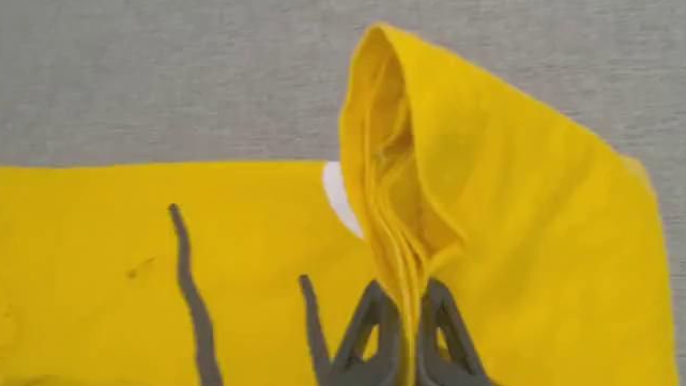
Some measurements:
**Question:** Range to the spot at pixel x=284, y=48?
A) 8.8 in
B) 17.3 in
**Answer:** A

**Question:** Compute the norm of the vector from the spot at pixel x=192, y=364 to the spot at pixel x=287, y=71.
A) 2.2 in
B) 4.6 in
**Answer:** B

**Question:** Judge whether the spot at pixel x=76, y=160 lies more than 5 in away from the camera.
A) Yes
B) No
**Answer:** A

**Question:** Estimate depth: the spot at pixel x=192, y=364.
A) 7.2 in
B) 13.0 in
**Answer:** A

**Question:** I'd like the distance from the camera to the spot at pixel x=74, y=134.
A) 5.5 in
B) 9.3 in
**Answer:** B

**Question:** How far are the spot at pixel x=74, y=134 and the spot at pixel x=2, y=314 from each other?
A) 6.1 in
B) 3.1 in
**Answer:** B

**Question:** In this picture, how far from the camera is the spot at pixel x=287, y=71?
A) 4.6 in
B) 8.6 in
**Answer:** B

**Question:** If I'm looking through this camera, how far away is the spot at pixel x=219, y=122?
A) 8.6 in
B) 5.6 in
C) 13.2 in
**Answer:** A

